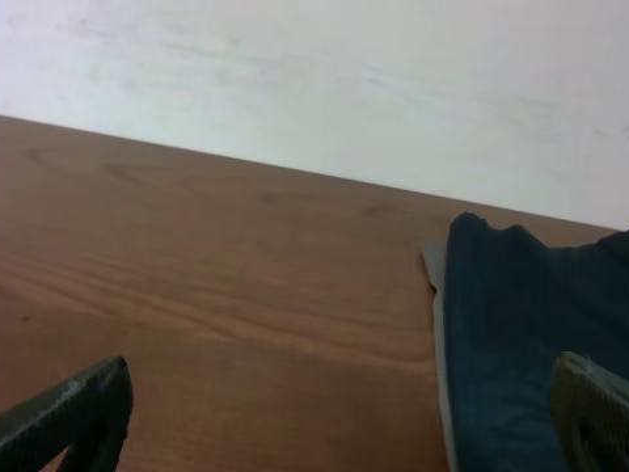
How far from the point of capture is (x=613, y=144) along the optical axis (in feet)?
1.721

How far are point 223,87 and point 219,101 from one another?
2.0 cm

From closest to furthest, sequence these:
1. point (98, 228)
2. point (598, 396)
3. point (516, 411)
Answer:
point (598, 396) < point (516, 411) < point (98, 228)

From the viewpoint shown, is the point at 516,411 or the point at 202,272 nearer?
the point at 516,411

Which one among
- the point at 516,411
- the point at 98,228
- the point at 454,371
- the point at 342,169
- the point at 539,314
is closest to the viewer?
the point at 516,411

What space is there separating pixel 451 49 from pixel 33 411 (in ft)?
1.790

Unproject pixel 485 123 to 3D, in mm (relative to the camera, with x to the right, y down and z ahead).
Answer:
(222, -145, 538)

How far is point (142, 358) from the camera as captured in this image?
0.299m

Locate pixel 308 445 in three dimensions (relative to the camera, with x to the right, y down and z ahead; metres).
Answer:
(-0.003, 0.127, 0.258)

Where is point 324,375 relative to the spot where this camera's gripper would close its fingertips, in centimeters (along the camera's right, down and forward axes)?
(0.2, 6.5, 21.0)

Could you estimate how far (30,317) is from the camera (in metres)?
0.319

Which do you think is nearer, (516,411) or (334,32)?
(516,411)

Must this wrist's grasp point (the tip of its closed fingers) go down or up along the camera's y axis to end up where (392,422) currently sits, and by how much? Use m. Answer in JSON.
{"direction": "down", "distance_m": 0.088}

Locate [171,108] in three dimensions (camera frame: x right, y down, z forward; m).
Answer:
(-0.198, -0.177, 0.598)

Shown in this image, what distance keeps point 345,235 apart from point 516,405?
24.8 centimetres

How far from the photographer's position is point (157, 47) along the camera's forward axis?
563 millimetres

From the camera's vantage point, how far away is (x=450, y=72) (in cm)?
51.7

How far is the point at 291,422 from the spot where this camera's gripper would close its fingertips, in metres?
0.195

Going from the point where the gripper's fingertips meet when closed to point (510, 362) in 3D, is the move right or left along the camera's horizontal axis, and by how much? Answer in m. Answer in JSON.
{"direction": "right", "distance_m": 0.144}

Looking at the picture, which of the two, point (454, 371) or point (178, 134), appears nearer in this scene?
point (454, 371)

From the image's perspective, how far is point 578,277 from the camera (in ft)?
1.323

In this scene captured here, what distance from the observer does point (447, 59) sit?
511 mm

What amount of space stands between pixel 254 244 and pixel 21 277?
197mm

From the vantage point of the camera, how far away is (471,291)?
0.374 metres

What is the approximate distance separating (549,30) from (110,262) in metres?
0.535

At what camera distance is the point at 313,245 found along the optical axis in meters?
0.448

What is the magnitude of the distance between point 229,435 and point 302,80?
0.436 m
